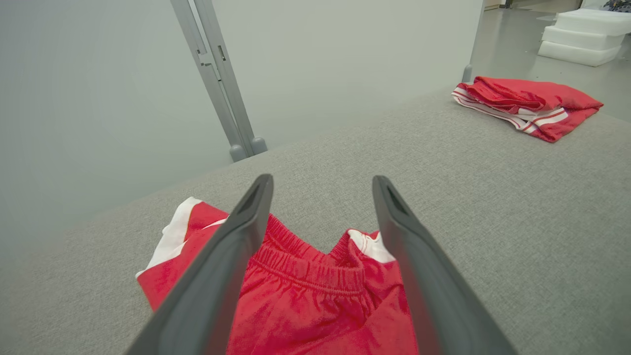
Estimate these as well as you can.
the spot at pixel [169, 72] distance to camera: 549 mm.
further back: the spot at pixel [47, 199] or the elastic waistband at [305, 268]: The spot at pixel [47, 199].
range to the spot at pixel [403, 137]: 392 mm.
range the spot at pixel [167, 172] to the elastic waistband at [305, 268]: 644 mm.
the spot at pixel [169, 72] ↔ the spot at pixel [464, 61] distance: 1069 mm.
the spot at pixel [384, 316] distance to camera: 146 mm.
